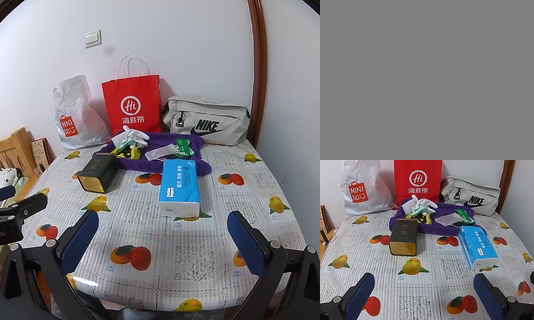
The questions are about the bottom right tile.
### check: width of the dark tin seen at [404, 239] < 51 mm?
No.

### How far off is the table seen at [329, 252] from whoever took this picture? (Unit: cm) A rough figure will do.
It's about 34 cm away.

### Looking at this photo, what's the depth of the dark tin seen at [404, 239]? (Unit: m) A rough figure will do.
It's about 0.34 m away.

